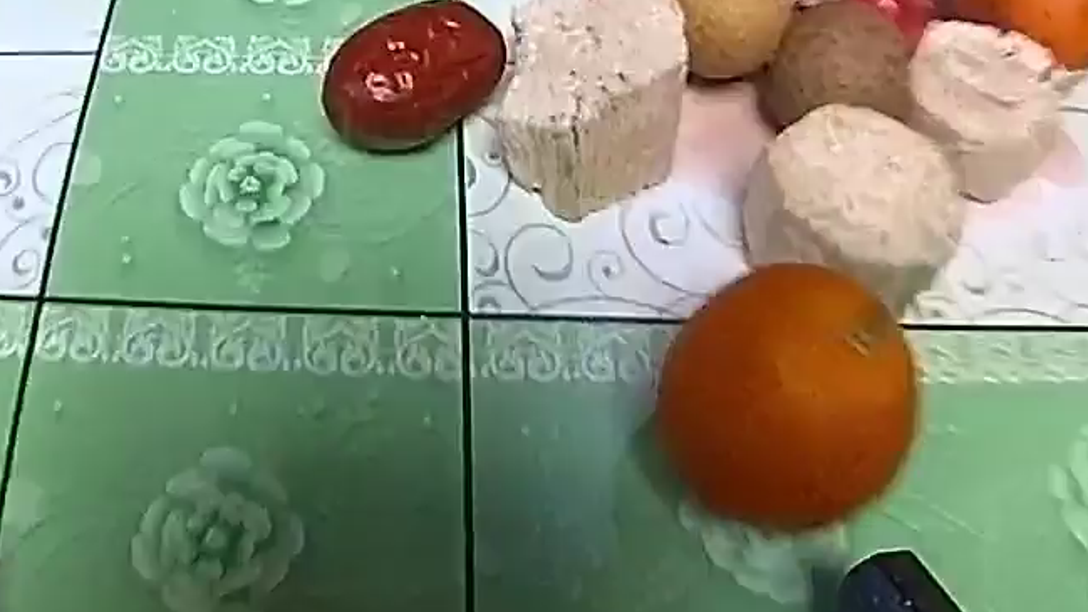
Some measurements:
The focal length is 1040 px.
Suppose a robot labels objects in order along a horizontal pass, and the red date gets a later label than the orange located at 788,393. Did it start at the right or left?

Right.

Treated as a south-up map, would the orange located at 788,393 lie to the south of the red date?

No.

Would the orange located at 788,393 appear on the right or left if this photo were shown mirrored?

Left.

